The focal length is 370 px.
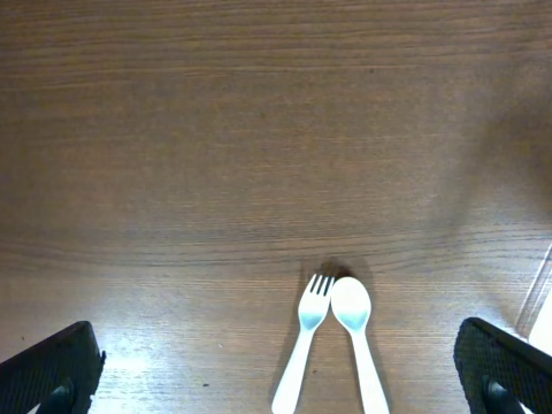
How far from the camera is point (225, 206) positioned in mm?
327

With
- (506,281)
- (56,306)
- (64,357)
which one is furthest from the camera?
(56,306)

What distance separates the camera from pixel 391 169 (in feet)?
0.989

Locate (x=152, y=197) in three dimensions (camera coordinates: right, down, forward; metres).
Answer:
(-0.109, -0.009, 0.333)

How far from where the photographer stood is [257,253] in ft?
1.093

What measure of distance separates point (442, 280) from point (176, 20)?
307 millimetres

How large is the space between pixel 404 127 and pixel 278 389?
10.55 inches

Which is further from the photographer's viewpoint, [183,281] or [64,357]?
[183,281]

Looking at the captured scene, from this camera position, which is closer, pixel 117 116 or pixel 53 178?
pixel 117 116

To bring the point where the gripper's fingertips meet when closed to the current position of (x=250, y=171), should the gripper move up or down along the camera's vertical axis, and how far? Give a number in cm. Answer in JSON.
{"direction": "up", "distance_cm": 6.4}

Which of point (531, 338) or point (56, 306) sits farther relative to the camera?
point (56, 306)

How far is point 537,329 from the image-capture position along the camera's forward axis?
317mm

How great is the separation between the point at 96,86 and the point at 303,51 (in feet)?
0.578

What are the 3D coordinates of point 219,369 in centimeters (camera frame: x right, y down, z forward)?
(-5.6, 16.0, 36.7)

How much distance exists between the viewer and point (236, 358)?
14.21 inches

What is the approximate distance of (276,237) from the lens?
327mm

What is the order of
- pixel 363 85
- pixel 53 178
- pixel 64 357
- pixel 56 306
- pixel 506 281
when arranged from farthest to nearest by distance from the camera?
1. pixel 56 306
2. pixel 53 178
3. pixel 506 281
4. pixel 363 85
5. pixel 64 357

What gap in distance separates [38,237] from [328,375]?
0.306 meters

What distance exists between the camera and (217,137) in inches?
12.33

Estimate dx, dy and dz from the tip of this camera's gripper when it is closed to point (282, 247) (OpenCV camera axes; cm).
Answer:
(0.5, 0.2, 23.4)

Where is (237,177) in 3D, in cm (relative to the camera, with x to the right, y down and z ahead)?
(-3.3, -2.5, 31.9)

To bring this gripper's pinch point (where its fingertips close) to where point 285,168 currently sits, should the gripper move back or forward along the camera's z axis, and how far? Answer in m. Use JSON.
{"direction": "forward", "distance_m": 0.217}

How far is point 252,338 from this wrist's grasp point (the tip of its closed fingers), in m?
0.275

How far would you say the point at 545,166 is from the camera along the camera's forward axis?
286mm

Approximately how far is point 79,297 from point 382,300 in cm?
28.9

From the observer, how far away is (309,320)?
0.334 meters

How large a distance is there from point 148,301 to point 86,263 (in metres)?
0.069
